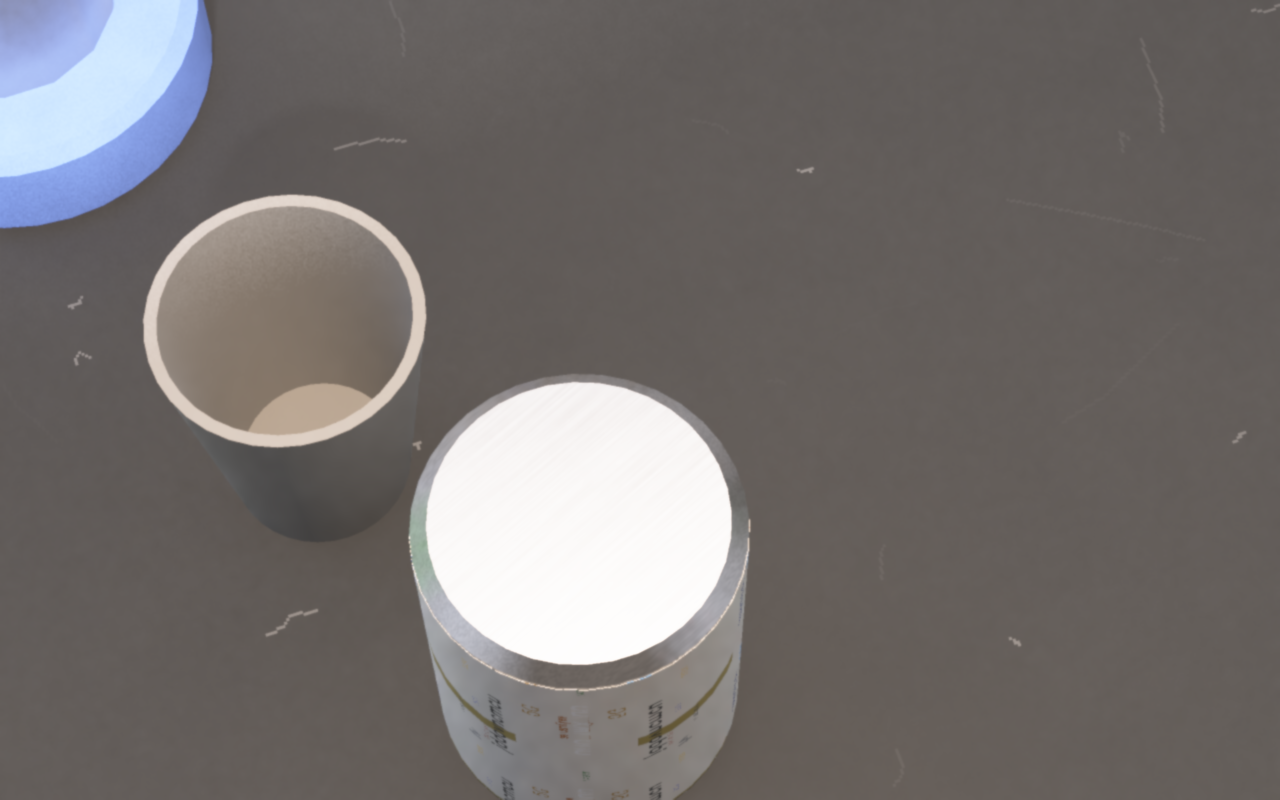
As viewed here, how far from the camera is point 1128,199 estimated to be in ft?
2.525

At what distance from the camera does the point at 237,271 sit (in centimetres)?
69.2

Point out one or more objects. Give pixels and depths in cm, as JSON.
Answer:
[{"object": "can", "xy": [583, 589], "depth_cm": 60.4}]

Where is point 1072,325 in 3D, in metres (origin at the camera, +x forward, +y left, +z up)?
(0.753, -0.115, 0.020)

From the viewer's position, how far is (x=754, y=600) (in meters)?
0.721

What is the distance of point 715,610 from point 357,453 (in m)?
0.111

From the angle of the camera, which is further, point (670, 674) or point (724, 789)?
point (724, 789)

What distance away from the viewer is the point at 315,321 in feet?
2.356

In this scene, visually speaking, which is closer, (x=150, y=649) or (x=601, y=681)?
(x=601, y=681)

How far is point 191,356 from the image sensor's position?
690 millimetres

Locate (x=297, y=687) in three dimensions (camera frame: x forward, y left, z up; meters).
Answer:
(0.711, 0.086, -0.072)

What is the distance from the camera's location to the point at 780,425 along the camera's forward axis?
741 mm

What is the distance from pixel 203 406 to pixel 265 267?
0.038 meters

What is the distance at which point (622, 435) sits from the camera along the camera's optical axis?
62.0 cm

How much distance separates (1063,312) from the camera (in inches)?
29.73

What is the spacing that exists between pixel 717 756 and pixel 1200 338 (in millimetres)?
174

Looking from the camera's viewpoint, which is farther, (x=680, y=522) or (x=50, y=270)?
(x=50, y=270)

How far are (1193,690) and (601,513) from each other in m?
0.183
